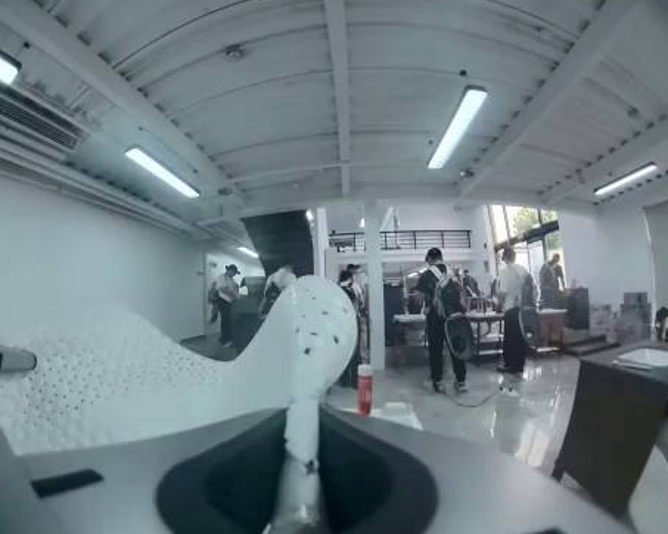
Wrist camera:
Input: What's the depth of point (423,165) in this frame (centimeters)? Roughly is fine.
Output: 303 centimeters
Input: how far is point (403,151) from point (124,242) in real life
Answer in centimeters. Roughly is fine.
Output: 414 centimeters
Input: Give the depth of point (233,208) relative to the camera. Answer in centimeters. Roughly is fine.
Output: 364 centimeters
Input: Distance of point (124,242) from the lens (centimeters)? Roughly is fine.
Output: 251 centimeters
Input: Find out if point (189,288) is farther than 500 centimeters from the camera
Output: no
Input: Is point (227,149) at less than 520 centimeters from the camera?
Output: yes
